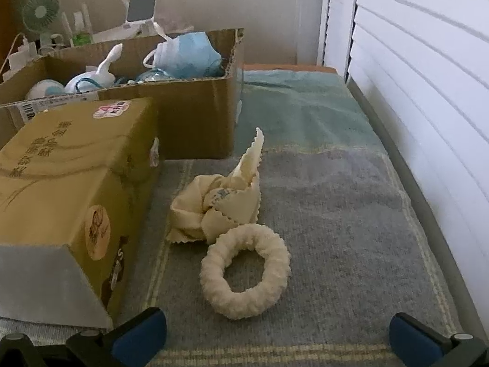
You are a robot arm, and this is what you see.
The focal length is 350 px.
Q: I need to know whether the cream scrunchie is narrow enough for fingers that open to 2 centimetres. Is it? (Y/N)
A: N.
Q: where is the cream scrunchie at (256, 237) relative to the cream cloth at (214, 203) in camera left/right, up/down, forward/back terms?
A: 2.1 centimetres right, 1.7 centimetres down, 0.5 centimetres back.
